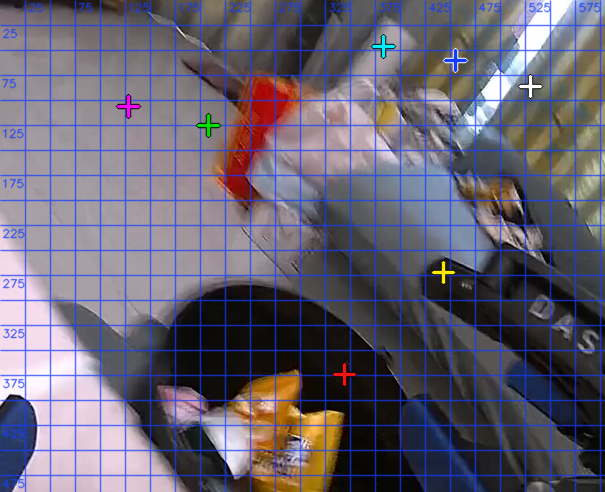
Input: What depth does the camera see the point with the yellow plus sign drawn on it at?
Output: 0.5 ft
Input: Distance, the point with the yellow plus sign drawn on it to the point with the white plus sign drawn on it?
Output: 5.8 ft
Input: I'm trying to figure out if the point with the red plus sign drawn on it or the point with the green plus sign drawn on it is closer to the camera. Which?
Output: the point with the red plus sign drawn on it
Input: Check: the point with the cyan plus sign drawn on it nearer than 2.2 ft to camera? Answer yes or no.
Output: no
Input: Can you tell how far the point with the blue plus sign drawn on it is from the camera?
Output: 5.5 ft
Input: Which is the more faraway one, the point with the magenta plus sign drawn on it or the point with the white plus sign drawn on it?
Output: the point with the white plus sign drawn on it
